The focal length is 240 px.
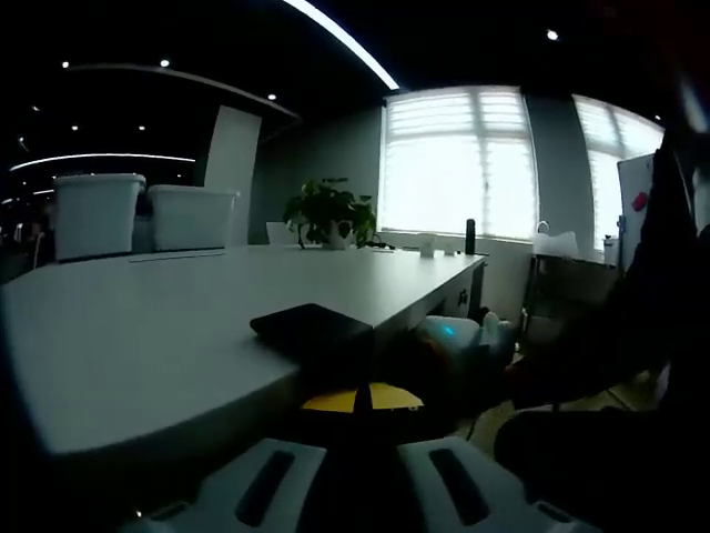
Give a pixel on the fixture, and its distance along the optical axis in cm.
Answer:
(314,329), 11.6 cm

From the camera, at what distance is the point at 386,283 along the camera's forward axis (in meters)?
0.28

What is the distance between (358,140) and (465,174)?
1.42 metres

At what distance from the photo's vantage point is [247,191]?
108.81 inches

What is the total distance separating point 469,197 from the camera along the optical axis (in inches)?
81.27

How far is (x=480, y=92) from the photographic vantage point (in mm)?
1817

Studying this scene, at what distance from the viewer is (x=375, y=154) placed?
8.394 feet

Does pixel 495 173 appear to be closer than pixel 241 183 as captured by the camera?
Yes

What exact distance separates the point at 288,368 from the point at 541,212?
2426 mm

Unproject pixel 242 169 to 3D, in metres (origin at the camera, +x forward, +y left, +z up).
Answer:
(2.627, 1.603, 1.352)

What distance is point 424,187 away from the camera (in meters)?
2.31

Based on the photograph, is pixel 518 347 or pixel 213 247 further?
pixel 518 347

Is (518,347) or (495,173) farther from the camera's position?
(495,173)

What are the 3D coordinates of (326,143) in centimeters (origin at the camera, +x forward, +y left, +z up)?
(294.4, 50.2, 179.0)

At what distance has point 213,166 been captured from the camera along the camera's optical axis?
2.26 meters

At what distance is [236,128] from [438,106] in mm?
2593

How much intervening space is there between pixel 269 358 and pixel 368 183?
2.74m

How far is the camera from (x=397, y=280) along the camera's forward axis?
30.5 cm

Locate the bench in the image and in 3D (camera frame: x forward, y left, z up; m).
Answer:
(168,334), at (0.095, 0.110, -0.036)
